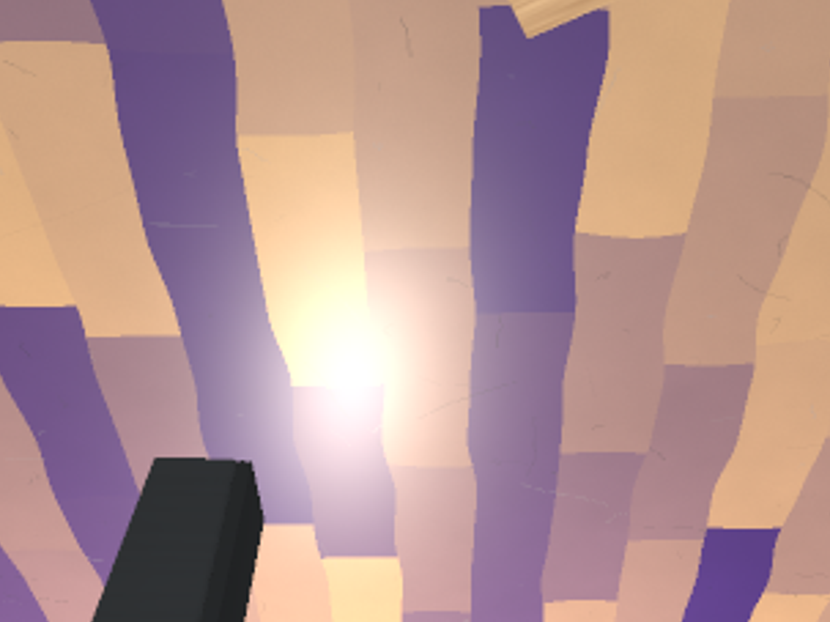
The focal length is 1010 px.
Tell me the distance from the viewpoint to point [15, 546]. around 14.1 inches
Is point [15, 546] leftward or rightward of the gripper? left
